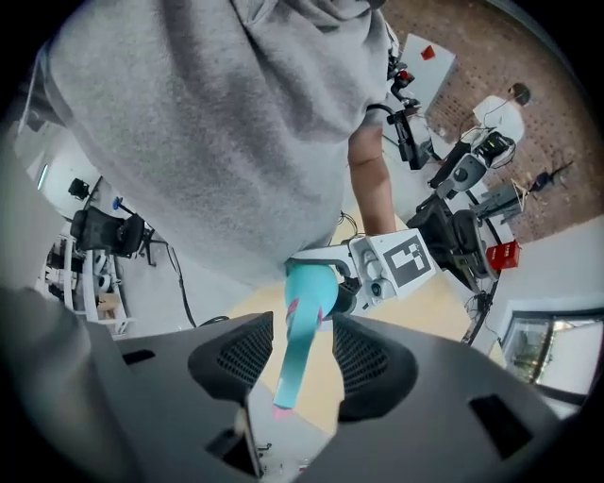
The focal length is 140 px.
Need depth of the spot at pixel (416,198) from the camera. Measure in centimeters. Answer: 145.9 cm
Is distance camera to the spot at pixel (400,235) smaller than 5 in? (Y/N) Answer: N
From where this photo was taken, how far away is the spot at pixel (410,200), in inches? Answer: 57.5 in
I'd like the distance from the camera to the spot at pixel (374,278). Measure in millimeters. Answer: 178 mm
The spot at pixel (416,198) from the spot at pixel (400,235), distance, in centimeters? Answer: 194.5 cm
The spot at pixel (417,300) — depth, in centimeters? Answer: 55.1 cm
